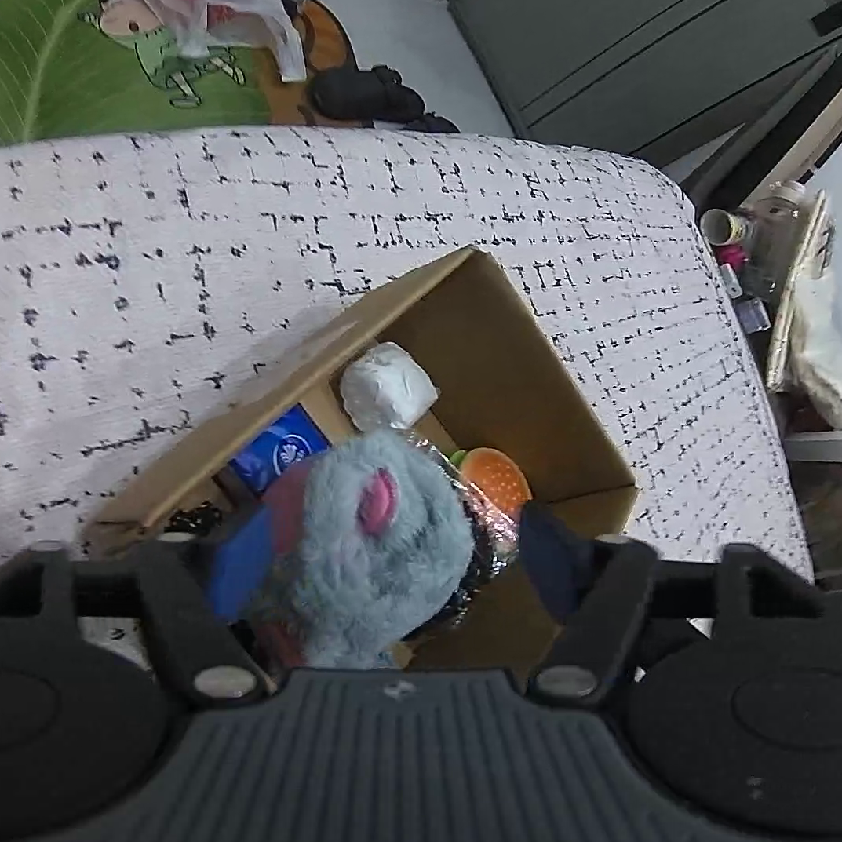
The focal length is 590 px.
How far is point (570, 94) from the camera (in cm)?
129.4
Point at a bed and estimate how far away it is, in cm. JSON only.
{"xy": [89, 289], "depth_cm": 22.8}
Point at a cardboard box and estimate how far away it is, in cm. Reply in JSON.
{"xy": [568, 399], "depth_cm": 27.9}
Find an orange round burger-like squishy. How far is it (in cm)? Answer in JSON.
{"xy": [493, 477], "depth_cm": 30.3}
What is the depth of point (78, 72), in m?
0.711
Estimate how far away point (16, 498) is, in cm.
18.8
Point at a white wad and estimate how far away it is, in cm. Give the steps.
Position in the image: (388, 387)
Endpoints: (352, 421), (419, 365)
Apparent size = √((419 - 352)² + (421 - 365)²) = 87 px
Real size ≈ 4.4 cm
Depth = focal length · real size / apparent size = 590 · 4.4 / 87 = 29.8 cm
